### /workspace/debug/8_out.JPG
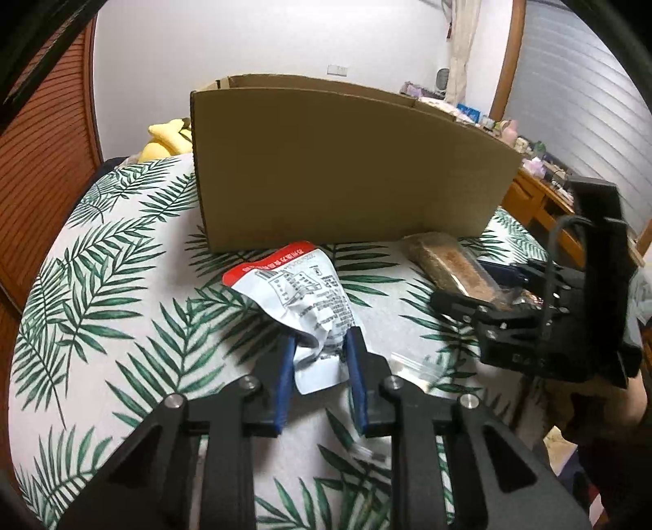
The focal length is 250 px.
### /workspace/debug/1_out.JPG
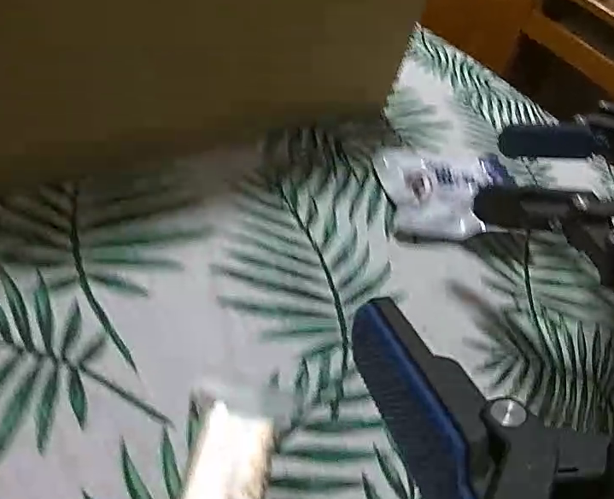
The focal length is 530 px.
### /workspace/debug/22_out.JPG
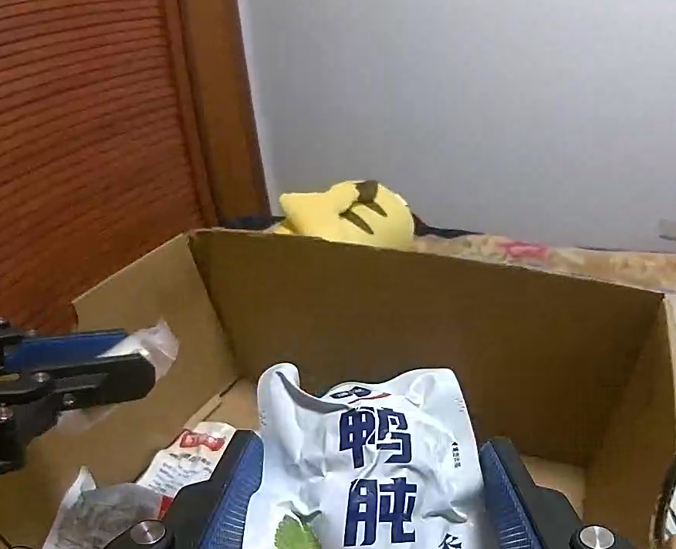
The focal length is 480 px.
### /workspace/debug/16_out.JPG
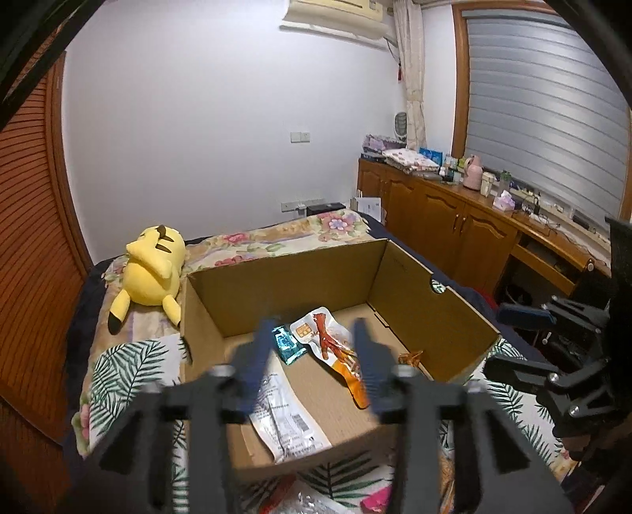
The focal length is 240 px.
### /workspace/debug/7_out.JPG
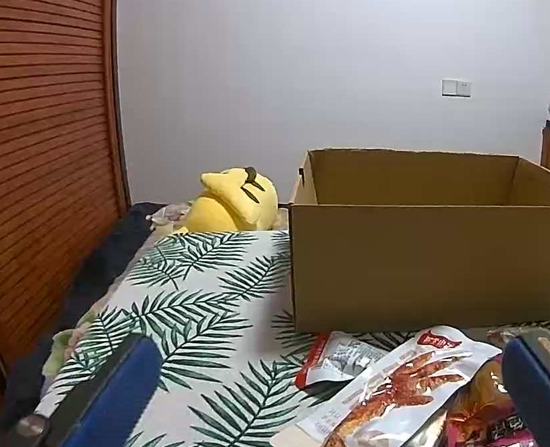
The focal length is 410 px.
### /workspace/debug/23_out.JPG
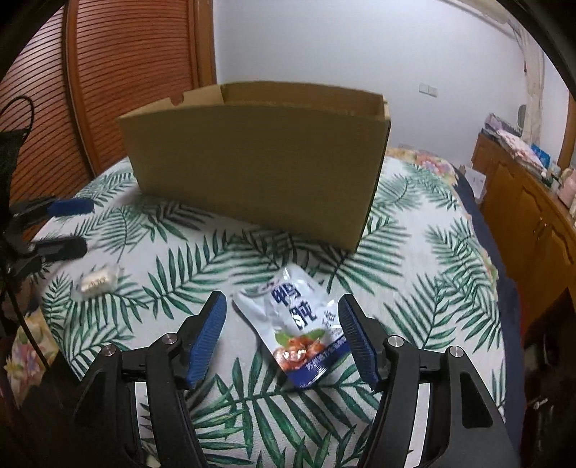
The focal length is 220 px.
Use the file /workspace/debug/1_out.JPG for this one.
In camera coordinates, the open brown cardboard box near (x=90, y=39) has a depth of 0.160 meters.
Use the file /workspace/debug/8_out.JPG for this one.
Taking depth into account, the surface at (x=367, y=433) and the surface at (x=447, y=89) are 2.304 meters apart.
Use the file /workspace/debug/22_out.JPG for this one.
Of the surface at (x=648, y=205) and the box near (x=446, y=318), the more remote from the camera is the surface at (x=648, y=205).
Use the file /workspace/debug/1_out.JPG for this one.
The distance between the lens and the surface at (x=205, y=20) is 0.186 meters.
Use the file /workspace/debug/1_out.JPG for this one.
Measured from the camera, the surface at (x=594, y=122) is 0.242 meters away.
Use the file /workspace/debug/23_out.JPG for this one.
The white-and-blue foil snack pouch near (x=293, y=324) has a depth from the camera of 0.133 meters.
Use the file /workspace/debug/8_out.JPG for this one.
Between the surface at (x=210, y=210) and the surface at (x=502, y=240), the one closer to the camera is the surface at (x=210, y=210).
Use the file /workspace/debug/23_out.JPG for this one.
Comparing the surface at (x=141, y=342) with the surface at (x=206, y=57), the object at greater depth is the surface at (x=206, y=57).
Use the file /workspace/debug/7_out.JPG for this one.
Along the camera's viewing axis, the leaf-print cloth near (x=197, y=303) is 0.422 meters out.
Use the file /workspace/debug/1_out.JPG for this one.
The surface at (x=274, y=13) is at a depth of 0.206 meters.
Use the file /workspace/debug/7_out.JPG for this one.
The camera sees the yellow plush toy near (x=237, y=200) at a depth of 1.079 meters.
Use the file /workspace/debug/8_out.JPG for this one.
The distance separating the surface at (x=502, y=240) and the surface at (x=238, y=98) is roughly 0.350 meters.
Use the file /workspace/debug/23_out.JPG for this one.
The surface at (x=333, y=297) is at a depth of 0.165 meters.
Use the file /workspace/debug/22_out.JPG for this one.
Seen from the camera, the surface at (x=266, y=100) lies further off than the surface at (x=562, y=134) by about 0.485 meters.
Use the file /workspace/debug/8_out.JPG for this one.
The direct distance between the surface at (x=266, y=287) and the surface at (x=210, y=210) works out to 0.077 meters.
